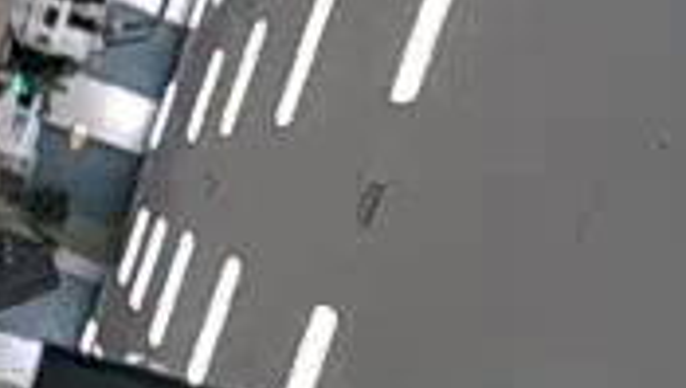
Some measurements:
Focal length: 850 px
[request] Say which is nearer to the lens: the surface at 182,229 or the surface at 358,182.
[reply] the surface at 358,182
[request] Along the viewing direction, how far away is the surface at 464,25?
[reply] 4.16m
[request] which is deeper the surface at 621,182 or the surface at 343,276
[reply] the surface at 343,276
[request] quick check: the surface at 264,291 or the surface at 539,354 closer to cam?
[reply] the surface at 539,354
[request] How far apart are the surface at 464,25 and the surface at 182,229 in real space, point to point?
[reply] 4.52m
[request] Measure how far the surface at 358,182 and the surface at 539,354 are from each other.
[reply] 2.07m
